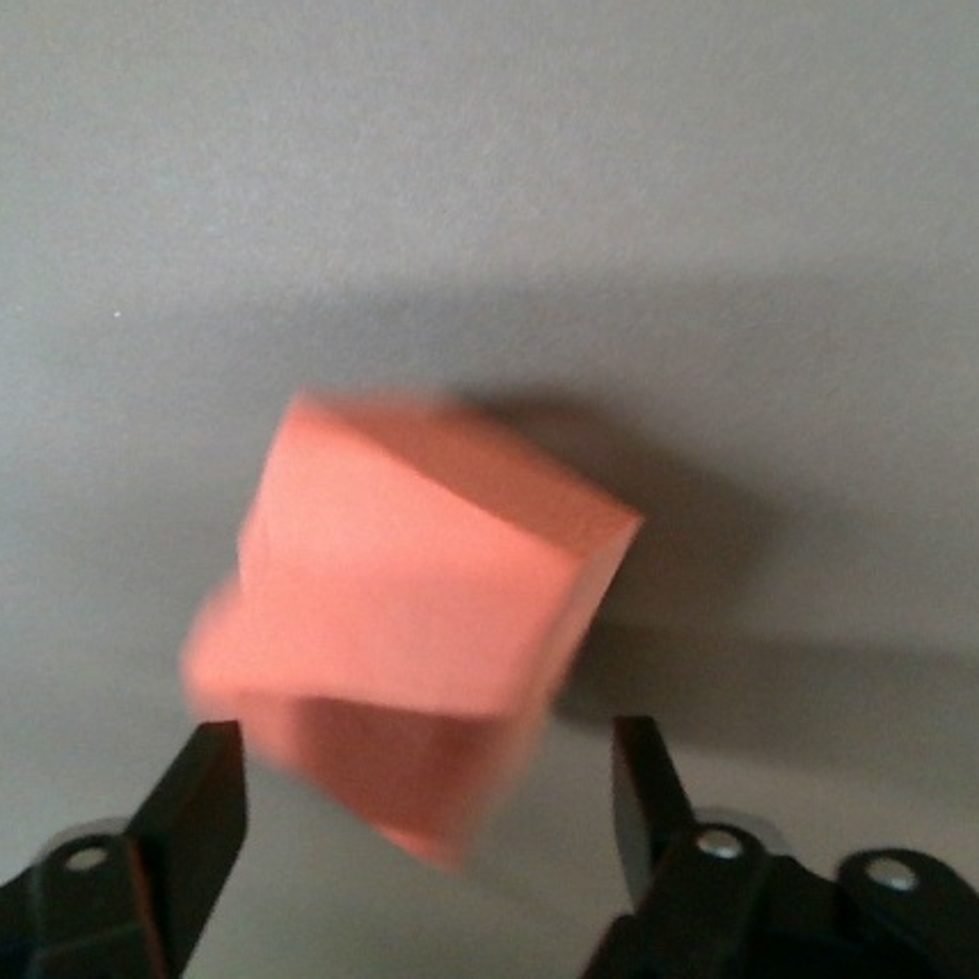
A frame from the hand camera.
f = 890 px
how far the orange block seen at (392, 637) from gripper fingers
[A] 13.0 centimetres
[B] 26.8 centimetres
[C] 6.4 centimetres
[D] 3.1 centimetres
D

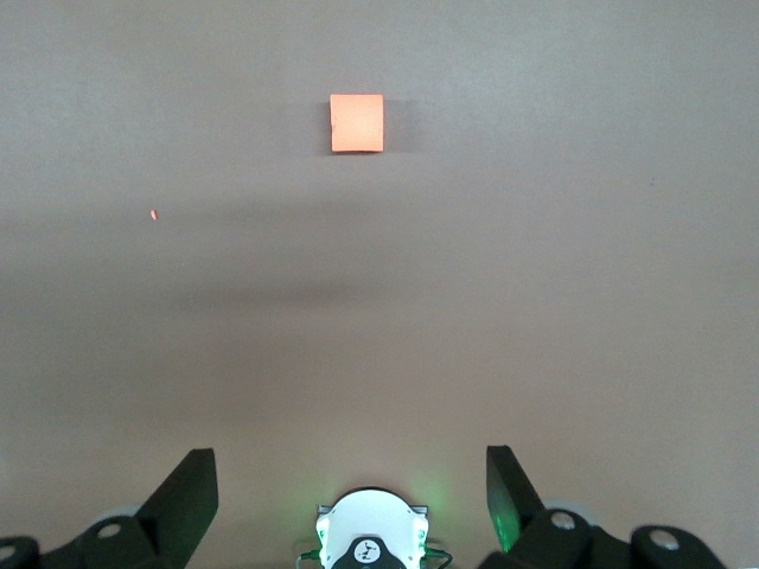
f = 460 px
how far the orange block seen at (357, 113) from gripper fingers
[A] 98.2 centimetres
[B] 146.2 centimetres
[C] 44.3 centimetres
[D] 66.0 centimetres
C

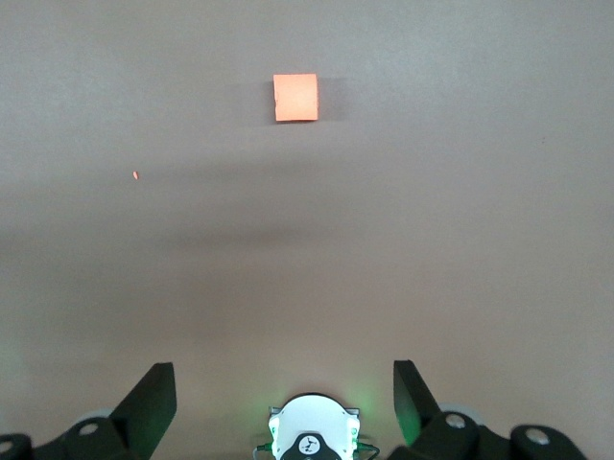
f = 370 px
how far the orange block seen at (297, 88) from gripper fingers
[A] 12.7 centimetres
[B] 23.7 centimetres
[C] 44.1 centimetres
C

